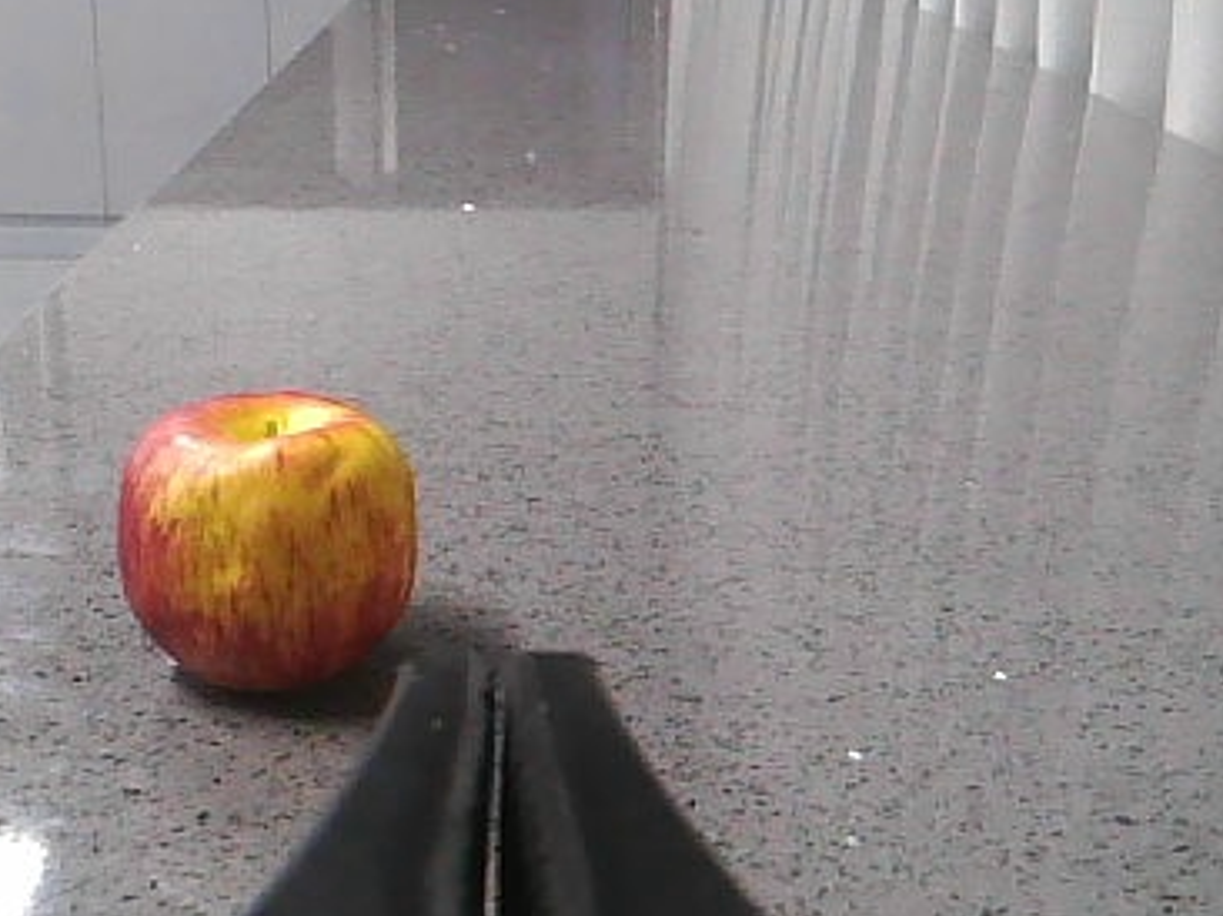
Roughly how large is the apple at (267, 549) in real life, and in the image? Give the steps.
True size ≈ 7.5 cm
Endpoints: (267, 392), (267, 690)
Apparent size = 690 - 392 = 298 px
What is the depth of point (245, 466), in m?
0.379
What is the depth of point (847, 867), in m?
0.340
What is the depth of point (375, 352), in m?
0.662
